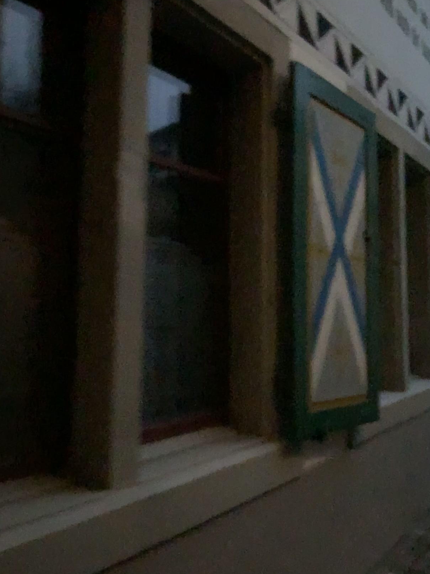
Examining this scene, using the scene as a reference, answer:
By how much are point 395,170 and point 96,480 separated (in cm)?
297

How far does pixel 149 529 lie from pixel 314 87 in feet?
6.10

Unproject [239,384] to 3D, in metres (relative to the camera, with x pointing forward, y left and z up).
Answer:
(2.31, -0.10, -0.39)

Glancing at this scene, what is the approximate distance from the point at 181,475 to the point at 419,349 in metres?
2.98

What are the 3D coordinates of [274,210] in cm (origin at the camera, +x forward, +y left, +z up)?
(235, -24, 31)

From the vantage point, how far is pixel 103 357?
5.38ft

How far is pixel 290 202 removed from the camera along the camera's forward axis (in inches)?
92.8

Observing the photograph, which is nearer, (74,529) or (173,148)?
(74,529)

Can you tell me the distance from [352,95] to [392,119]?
704 mm

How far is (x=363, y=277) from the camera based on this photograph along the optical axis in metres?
2.92

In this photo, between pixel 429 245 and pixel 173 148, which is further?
pixel 429 245

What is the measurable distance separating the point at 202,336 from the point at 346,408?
76cm

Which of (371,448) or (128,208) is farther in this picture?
(371,448)

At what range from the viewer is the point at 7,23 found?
6.61ft

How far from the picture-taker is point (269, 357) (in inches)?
90.0

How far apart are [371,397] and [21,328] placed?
1793mm

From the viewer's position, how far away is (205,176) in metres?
2.44

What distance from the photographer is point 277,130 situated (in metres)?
2.35

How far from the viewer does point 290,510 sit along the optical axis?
2355 mm

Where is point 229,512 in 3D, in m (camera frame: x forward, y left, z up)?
(2.00, -0.05, -0.77)

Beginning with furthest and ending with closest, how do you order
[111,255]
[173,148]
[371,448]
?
[371,448]
[173,148]
[111,255]

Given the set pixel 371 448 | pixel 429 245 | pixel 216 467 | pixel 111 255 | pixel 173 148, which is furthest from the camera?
pixel 429 245

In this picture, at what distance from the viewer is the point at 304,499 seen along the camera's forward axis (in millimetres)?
2454
